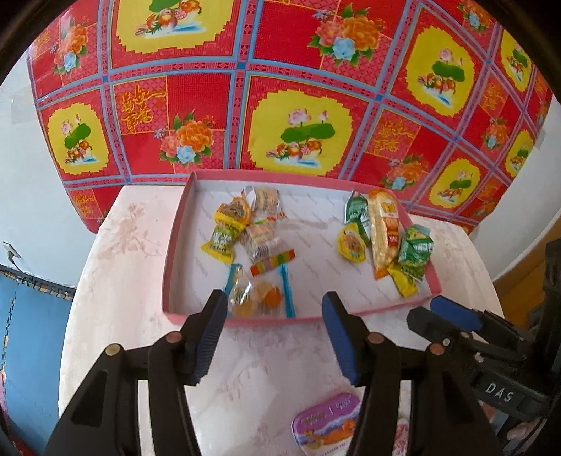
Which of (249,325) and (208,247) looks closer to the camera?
(249,325)

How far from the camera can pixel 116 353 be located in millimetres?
55

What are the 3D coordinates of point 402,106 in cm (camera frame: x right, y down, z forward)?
(14.3, -14.4, 19.6)

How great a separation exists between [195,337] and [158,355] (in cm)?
1.7

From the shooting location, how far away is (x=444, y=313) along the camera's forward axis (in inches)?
5.75

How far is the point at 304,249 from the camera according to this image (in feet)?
0.751

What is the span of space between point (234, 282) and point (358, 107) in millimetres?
217

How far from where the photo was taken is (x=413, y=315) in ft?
0.415

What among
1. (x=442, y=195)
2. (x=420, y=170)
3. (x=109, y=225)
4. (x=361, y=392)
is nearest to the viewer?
(x=361, y=392)

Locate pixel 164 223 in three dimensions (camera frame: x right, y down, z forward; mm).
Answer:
(-128, -6, 216)

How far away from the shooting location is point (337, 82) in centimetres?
18.0

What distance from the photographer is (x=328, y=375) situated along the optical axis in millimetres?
150

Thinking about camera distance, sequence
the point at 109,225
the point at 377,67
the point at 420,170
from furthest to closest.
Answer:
1. the point at 420,170
2. the point at 109,225
3. the point at 377,67

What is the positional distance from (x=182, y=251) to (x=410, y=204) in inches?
13.72

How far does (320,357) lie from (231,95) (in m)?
0.257

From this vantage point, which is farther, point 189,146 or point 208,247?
point 189,146

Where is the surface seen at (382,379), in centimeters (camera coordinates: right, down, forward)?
(3.3, 4.8, 5.1)

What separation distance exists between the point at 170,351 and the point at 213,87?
0.709ft

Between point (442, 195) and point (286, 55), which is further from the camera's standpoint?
point (442, 195)

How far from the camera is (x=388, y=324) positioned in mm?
190

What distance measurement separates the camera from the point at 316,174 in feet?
0.897

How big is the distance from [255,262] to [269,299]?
0.125 feet

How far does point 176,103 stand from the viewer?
0.178 m
